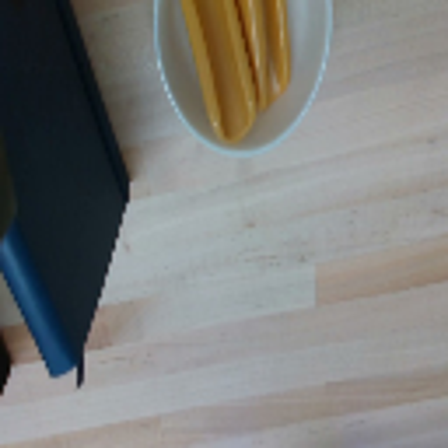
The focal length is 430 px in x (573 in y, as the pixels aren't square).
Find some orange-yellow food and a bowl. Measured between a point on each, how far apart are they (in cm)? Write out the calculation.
Orange-yellow food: pixel (218, 40), depth ≈ 27.9 cm
Bowl: pixel (309, 22), depth ≈ 29.9 cm
Difference in the image plane ≈ 6.4 cm
Depth difference = 29.9 − 27.9 = 2.0 cm
Distance = √(difference in the image plane² + depth difference²) = √(6.4² + 2.0²) = 6.7 cm
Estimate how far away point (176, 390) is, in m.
0.44
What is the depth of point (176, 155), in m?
0.34
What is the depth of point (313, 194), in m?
0.36
